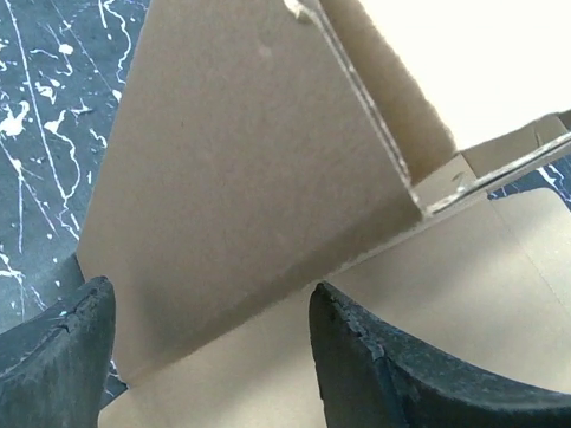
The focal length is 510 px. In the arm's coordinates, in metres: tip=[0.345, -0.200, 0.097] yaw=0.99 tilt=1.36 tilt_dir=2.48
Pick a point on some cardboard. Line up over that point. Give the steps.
Cardboard: at (501, 286)
Spot straight below the gripper: (210, 292)
Error right in the image ≈ 0.209 m
Error up in the image ≈ 0.056 m
Image right, in the arm's axes = (cos(yaw), sin(yaw)) = (cos(0.99), sin(0.99)) = (0.549, 0.836)
Image up, in the arm's axes = (-sin(yaw), cos(yaw)) = (-0.836, 0.549)
Move = error right × image right + error up × image up = 0.209 × (0.549, 0.836) + 0.056 × (-0.836, 0.549) = (0.068, 0.205) m
Target = tip + move = (0.345, -0.200) + (0.068, 0.205) = (0.413, 0.005) m
Length of the move = √(0.068² + 0.205²) = 0.216 m
Already lined up (within 0.02 m)? 0.216 ≥ 0.02, so no
